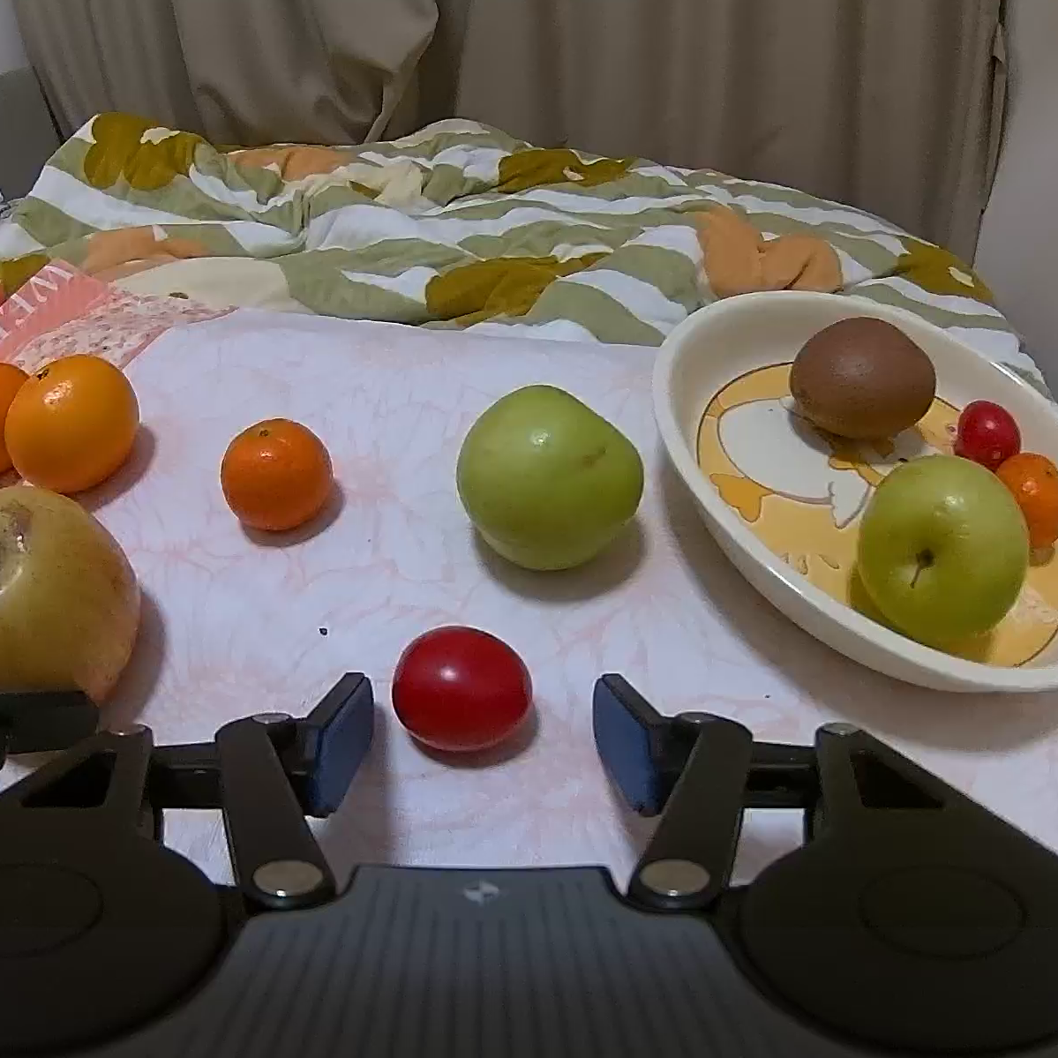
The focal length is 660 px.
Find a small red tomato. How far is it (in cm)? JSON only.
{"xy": [461, 688], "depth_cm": 13.2}
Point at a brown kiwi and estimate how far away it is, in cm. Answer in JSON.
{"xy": [862, 378], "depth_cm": 20.9}
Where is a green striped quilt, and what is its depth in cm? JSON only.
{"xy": [381, 228], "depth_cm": 78.7}
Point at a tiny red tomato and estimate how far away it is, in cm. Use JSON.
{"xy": [988, 432], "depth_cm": 20.4}
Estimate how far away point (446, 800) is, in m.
0.151
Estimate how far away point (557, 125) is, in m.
1.185
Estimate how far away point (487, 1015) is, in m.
0.040
